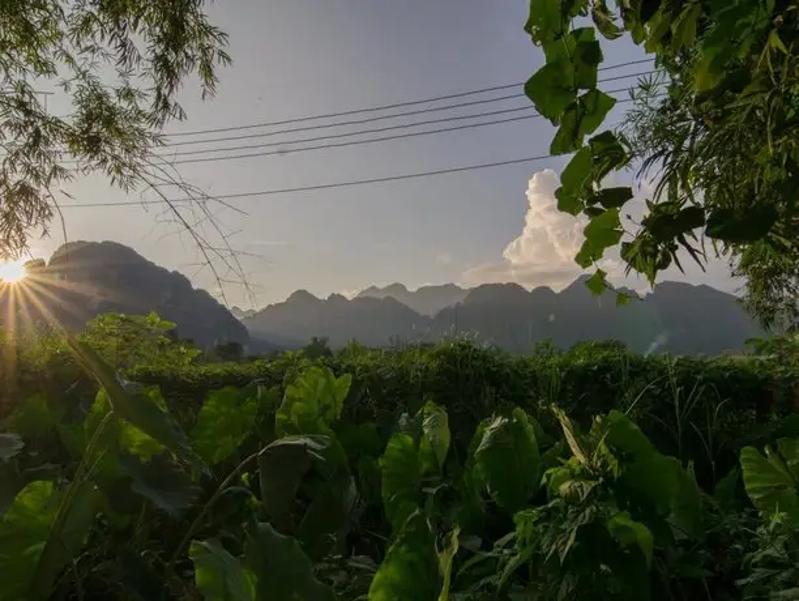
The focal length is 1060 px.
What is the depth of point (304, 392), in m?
4.38
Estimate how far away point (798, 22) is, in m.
3.51
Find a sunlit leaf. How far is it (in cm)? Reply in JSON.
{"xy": [509, 460], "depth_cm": 400.7}
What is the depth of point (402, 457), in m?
4.12
